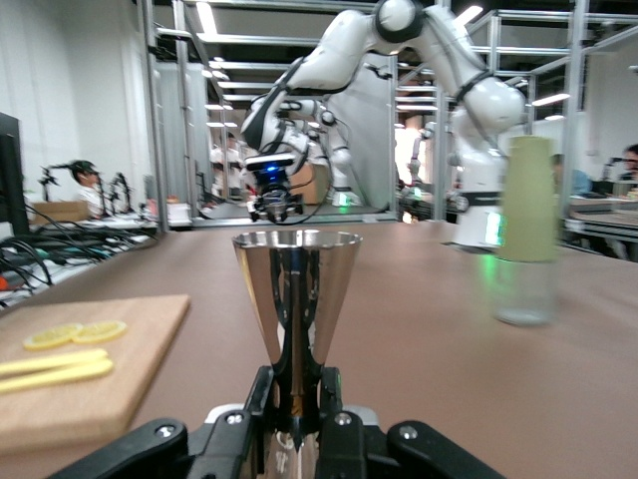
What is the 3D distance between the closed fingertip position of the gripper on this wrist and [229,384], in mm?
222

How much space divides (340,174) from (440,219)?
1326 millimetres

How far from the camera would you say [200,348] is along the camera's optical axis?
1.453 feet

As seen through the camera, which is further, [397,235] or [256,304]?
[397,235]

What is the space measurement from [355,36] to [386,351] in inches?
30.69

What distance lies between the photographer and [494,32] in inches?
86.28

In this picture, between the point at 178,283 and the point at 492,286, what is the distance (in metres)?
0.579

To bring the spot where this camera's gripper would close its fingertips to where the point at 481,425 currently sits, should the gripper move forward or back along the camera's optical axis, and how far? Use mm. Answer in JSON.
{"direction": "forward", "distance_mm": 125}

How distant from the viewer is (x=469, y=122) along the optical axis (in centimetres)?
94.6

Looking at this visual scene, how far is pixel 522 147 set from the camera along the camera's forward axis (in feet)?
1.501

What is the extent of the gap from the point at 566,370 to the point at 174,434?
385mm

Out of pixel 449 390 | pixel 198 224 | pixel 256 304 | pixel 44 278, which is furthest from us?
pixel 198 224

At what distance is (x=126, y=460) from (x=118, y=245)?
132.9 cm

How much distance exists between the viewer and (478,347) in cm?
42.3

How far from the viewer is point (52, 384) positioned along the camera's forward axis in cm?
33.2

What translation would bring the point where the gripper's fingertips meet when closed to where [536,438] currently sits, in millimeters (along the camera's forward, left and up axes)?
(109, -164, -77)

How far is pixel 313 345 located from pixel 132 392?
0.264 meters

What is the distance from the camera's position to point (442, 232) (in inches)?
55.07

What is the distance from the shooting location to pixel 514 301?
0.486 meters

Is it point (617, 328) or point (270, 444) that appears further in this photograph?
point (617, 328)

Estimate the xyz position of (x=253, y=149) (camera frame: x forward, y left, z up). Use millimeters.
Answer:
(1027, 183, 252)

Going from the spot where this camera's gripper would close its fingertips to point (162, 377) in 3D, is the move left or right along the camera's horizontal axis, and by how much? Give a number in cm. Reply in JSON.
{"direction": "left", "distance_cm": 14.6}

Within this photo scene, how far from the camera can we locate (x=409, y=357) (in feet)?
1.332

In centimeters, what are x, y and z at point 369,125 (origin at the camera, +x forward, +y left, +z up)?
(276.2, -33.5, 84.9)

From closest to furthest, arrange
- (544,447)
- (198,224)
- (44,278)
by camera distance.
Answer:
(544,447)
(44,278)
(198,224)

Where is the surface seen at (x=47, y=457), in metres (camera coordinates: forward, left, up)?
(0.268, 0.192, -0.149)
